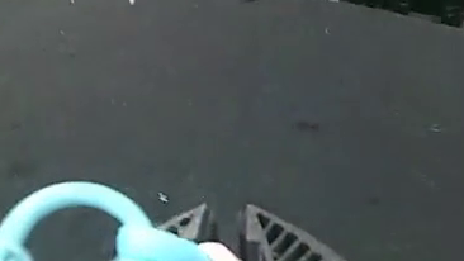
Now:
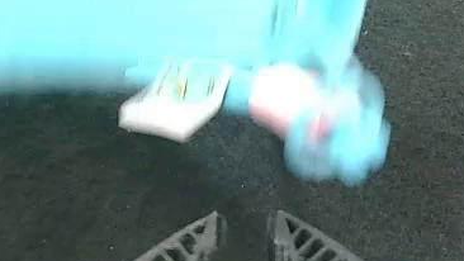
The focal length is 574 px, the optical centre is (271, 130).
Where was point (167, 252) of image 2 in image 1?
on the gripper
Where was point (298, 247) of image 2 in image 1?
on the gripper
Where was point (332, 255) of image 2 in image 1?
on the gripper
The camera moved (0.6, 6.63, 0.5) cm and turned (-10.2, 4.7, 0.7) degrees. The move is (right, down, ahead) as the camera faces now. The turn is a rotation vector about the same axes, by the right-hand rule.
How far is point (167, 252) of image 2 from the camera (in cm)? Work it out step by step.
Same point in image 1: it moves with the camera, so can't triangulate
Depth by eye ≈ 11.6 cm
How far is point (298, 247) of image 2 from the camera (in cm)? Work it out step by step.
Same point in image 1: it moves with the camera, so can't triangulate
Depth by eye ≈ 11.9 cm
